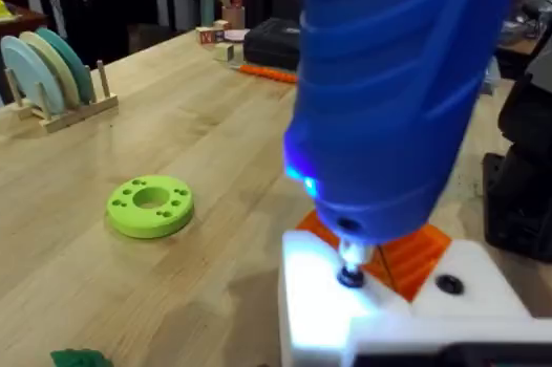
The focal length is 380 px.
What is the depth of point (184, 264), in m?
0.364
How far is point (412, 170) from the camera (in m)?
0.110
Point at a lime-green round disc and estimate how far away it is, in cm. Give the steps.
Position in the image: (150, 208)
Edges: (106, 207), (193, 207)
Apparent size = 193 - 106 = 87 px
Actual size ~ 8.8 cm
Depth = focal length * actual size / apparent size = 380 * 8.8 / 87 = 38.4 cm
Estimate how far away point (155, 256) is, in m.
0.370
